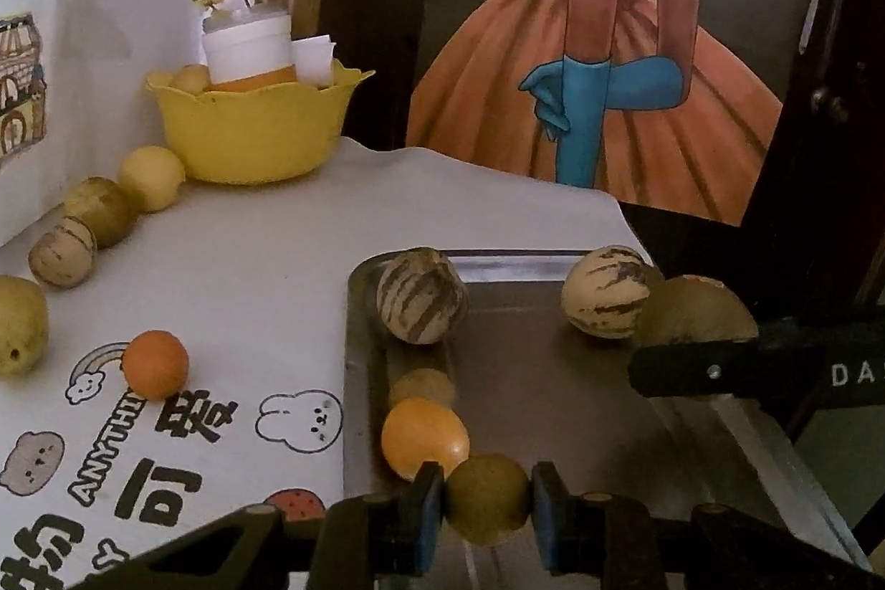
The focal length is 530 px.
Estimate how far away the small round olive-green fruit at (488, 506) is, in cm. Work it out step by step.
True size: about 2.5 cm
Opposite edges: (488, 453), (488, 546)
Size in pixels = 546 - 453 = 93 px
Depth = focal length * true size / size in pixels = 530 * 2.5 / 93 = 14.2 cm
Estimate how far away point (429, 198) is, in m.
0.464
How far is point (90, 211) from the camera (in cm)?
28.3
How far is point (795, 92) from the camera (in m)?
0.711
